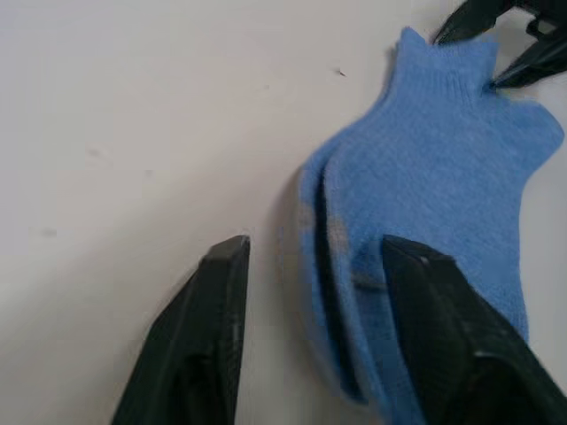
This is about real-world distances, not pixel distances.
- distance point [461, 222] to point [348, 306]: 0.070m
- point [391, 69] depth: 0.201m
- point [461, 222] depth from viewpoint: 0.128m
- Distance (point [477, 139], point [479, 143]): 0.003m
